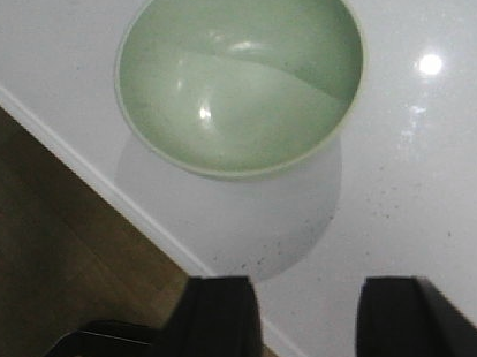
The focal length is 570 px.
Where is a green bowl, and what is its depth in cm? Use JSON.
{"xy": [241, 60], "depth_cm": 35.8}
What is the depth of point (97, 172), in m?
0.347
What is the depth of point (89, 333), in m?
0.977
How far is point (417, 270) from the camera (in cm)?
31.3
